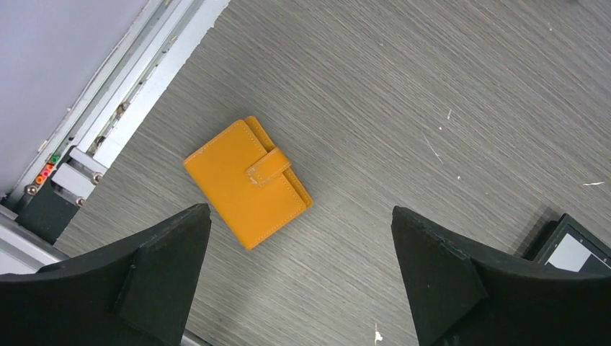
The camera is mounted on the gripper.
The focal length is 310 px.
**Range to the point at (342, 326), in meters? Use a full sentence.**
From where the picture was taken, the point at (342, 326) is about 0.323 m away.

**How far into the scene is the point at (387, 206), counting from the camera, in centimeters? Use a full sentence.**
The camera sees the point at (387, 206) at a depth of 32.2 cm.

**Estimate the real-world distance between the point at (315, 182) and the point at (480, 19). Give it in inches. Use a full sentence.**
The point at (315, 182) and the point at (480, 19) sit about 9.5 in from each other.

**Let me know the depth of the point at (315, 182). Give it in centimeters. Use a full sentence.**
From the viewpoint of this photo, the point at (315, 182) is 31.4 cm away.

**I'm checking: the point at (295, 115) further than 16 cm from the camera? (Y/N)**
Y

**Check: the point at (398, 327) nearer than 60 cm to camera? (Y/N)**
Y

